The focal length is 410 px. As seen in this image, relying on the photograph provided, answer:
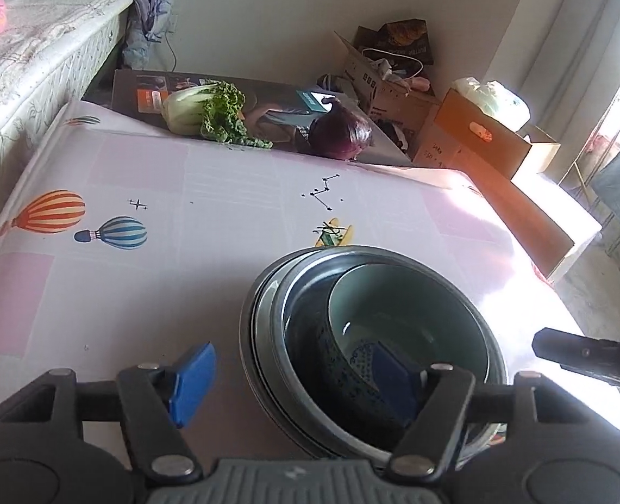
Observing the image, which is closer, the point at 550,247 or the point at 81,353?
the point at 81,353

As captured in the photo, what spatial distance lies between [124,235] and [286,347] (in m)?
0.181

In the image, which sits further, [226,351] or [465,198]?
[465,198]

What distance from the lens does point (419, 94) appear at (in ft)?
5.013

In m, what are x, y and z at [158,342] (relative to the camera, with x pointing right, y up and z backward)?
(-0.101, -0.061, -0.255)

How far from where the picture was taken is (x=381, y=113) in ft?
5.300

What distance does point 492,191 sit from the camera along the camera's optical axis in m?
1.023

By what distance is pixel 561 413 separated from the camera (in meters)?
0.075

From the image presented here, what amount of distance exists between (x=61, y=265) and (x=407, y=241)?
1.142 ft

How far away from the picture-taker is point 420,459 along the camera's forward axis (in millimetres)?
62

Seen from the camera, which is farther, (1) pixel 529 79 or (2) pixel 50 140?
(1) pixel 529 79

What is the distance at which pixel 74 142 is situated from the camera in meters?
0.394

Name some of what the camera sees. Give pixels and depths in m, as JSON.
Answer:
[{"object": "table", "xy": [181, 262], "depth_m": 0.315}, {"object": "leafy green cabbage", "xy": [202, 110], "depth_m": 0.523}, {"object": "pale teal bowl", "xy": [398, 312], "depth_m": 0.285}, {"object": "purple cabbage", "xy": [341, 135], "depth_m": 0.599}]

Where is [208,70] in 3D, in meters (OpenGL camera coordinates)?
(-0.456, 0.826, -1.680)

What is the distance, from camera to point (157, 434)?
2.65 inches

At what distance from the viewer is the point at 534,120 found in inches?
54.69

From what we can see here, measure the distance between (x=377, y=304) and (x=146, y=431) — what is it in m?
0.228
